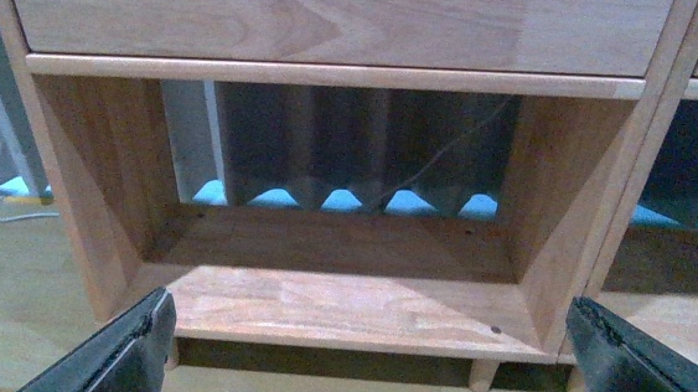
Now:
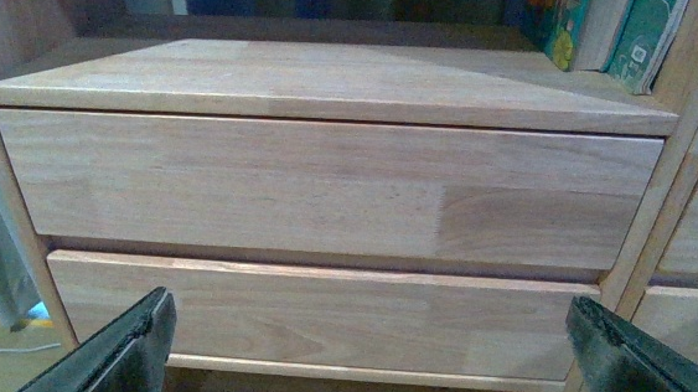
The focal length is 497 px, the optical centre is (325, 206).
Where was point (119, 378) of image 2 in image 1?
on the gripper
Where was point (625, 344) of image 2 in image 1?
on the gripper
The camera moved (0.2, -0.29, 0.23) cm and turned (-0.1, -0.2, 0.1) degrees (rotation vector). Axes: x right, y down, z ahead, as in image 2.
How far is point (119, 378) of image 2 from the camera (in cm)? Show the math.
Match in image 1: it moves with the camera, so can't triangulate
Depth ≈ 7.9 cm
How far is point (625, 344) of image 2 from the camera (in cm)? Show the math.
Match in image 1: it moves with the camera, so can't triangulate
Depth ≈ 8.4 cm
